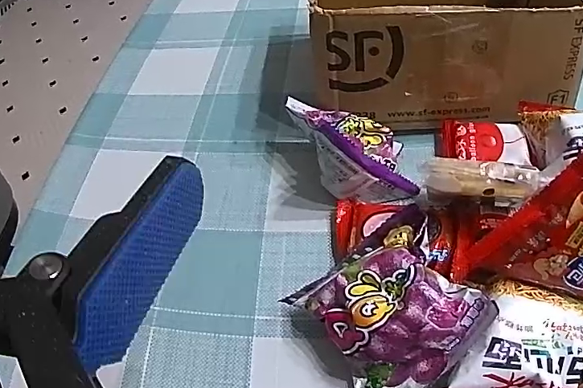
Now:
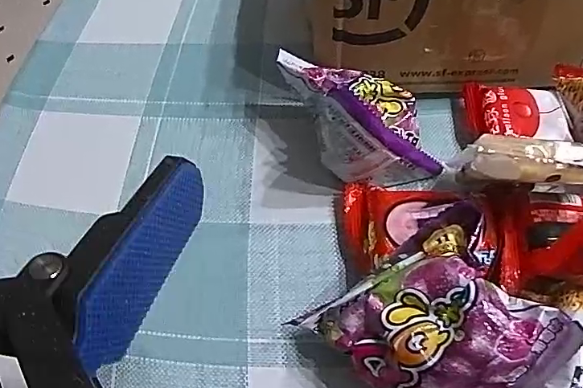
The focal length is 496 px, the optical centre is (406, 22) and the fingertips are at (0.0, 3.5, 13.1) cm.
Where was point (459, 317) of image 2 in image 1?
[402, 292]
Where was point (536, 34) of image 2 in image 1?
[502, 77]
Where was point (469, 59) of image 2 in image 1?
[444, 101]
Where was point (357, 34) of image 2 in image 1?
[348, 83]
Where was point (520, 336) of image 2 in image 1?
[447, 309]
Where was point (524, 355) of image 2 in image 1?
[452, 325]
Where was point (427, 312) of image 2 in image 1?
[379, 288]
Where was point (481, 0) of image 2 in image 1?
[447, 52]
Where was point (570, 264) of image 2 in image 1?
[493, 257]
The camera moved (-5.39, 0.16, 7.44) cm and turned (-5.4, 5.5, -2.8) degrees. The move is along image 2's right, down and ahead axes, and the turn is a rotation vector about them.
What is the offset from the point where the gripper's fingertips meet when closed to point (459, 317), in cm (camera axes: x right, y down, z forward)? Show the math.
Match in image 1: (402, 292)
Lens distortion: too large to triangulate
Depth ≈ 17.4 cm
Right of the camera ≈ 2.2 cm
Down from the camera ≈ 11.9 cm
Offset = (right, down, depth) - fingertips = (2.2, 11.9, 17.4) - (0.0, 3.5, 13.1) = (2.2, 8.4, 4.3) cm
Between the fingers? no
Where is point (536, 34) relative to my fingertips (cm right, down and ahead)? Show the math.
Match in image 1: (502, 77)
Lens distortion: small
Without the rotation = (502, 77) rotated by (5.4, -5.5, 2.8) degrees = (451, 33)
Parallax in x = 451 - 536 = -85 px
Pixels from centre = 451 - 406 = 45 px
Depth = (focal length * move right - pixels from centre * move ahead) / parallax = (496 * (-5.39) - 45 * 7.44) / (-85) = (-2673.44 - 334.8) / (-85) = -3008.24 / (-85) = 35.4 cm
Right of the camera ≈ 9.5 cm
Down from the camera ≈ 0.9 cm
Offset = (right, down, depth) - fingertips = (9.5, 0.9, 35.4) - (0.0, 3.5, 13.1) = (9.5, -2.6, 22.3) cm
Between the fingers? no
